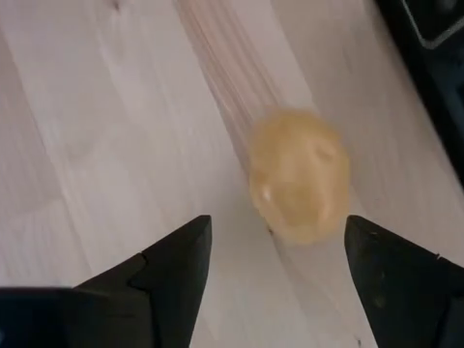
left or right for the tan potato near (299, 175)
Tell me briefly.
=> Should be right.
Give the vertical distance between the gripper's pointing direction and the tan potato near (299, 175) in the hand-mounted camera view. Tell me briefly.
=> Roughly 1.1 centimeters up.
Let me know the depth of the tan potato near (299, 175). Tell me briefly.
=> Somewhere near 13.3 centimeters.
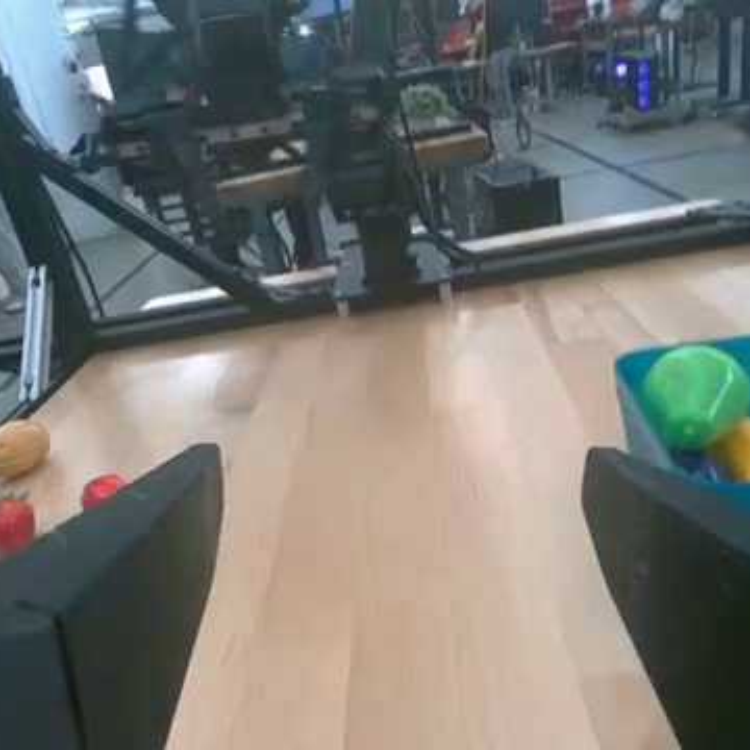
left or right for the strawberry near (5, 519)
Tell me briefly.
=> Should be left.
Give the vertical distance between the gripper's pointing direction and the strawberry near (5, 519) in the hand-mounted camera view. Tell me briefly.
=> Roughly 17.8 centimeters down.
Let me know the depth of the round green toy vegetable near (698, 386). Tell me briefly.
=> Somewhere near 32.0 centimeters.
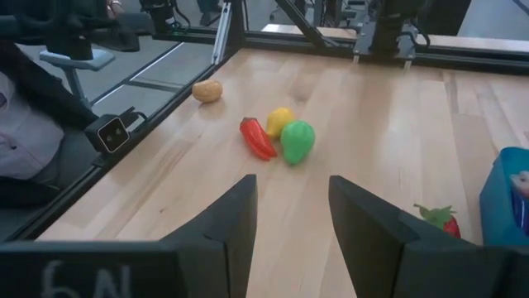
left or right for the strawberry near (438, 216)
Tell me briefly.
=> Should be right.
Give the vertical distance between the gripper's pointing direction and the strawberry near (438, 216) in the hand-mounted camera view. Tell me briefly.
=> Roughly 11.1 centimeters down.
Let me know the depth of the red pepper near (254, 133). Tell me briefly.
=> Somewhere near 40.5 centimeters.
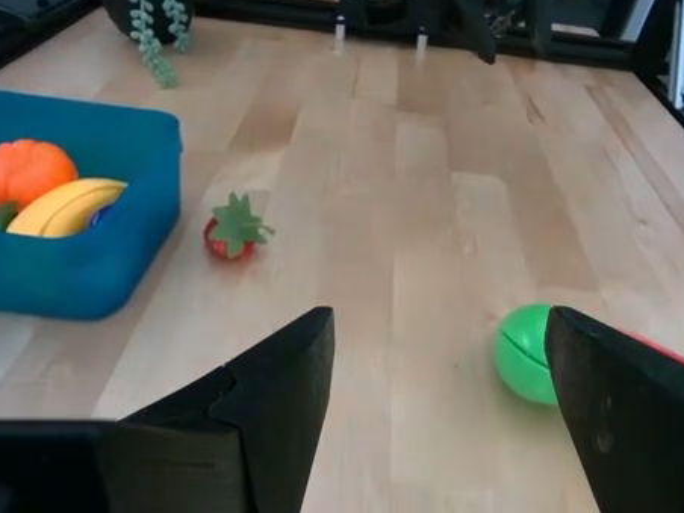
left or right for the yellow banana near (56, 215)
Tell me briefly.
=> Should be left.
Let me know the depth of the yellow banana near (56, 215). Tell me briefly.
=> Somewhere near 27.6 centimeters.
